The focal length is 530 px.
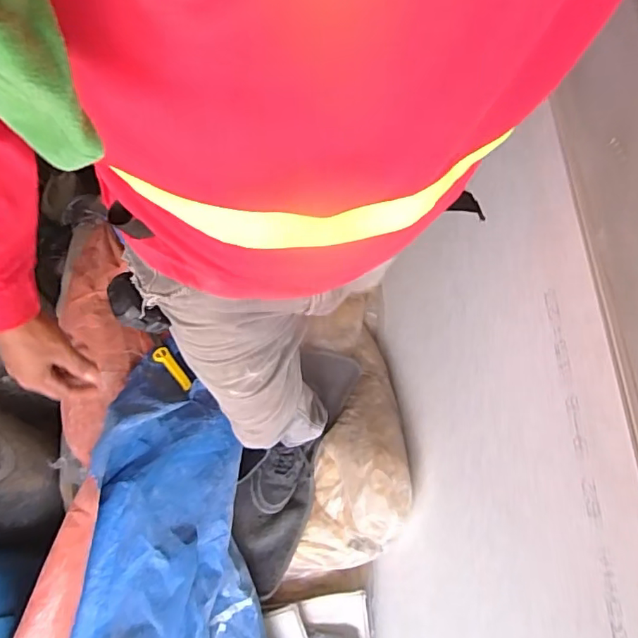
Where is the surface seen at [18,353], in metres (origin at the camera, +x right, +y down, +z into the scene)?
(-0.297, 0.035, 0.527)

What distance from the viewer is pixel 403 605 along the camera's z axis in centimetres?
115.2

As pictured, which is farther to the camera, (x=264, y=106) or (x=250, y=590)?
(x=250, y=590)

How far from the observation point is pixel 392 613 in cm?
119.9

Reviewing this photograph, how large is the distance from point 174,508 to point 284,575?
1.190 ft

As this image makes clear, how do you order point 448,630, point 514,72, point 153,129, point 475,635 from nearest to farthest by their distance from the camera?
point 514,72 → point 153,129 → point 475,635 → point 448,630

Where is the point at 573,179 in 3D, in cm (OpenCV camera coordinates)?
(27.5, -15.1, 57.6)

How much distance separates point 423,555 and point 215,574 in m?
0.42

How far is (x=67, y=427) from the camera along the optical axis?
1057 millimetres

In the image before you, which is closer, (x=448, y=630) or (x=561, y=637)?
(x=561, y=637)

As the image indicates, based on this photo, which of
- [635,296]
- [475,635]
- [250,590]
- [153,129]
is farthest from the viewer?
[250,590]

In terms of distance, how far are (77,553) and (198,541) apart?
0.25 m

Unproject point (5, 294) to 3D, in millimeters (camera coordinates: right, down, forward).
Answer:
(-288, -23, 490)

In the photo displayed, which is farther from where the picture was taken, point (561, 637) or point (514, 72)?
point (561, 637)

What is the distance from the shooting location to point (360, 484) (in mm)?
1102

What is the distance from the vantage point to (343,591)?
1.31 m

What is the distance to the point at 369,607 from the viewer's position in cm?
126.7

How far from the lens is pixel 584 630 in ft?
1.78

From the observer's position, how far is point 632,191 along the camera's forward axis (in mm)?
483

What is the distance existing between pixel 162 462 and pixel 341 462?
1.260 ft

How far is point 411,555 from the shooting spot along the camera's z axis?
3.777ft

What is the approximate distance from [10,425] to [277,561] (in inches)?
26.56

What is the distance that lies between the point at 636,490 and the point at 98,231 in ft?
3.84
